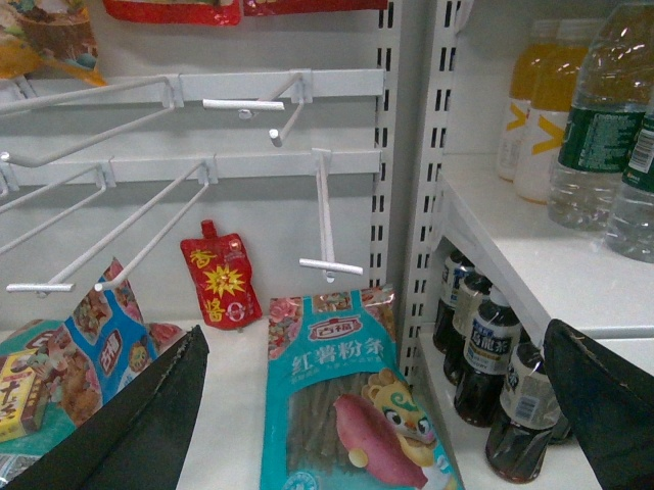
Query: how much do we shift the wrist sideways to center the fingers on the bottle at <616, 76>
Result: It comes to 22.5 cm to the right.
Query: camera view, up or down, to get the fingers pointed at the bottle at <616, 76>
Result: Shift up, then it points at the bottle at <616, 76>.
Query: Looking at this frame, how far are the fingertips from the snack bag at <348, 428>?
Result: 36.5 cm from the fingertips.
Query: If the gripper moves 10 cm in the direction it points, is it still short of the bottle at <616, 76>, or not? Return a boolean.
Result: True
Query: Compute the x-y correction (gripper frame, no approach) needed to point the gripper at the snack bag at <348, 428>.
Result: The in-plane displacement from the gripper axis to the snack bag at <348, 428> amounts to 0.6 cm to the right and 30.4 cm down.
